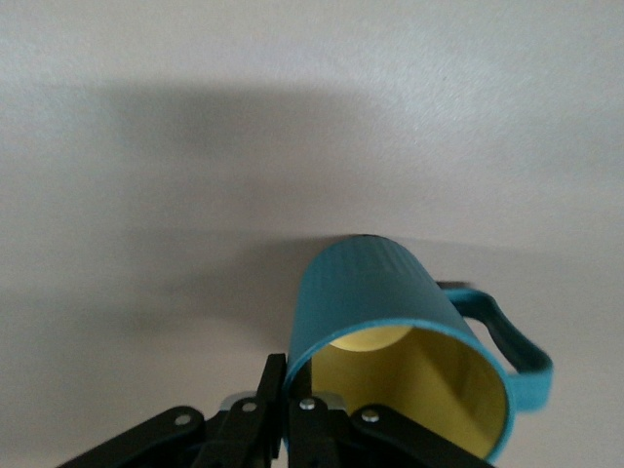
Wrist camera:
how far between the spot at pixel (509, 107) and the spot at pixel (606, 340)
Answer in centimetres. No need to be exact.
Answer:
They're about 15 cm apart.
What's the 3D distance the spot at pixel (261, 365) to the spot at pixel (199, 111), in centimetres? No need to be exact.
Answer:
My estimate is 15 cm.
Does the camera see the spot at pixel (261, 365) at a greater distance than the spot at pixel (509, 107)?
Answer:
Yep
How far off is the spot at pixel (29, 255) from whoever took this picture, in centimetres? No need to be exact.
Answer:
It's 22 cm away.
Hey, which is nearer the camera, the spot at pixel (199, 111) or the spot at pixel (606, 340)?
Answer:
The nearer one is the spot at pixel (199, 111).
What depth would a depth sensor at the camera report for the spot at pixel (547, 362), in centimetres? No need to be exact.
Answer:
It's 17 cm away.
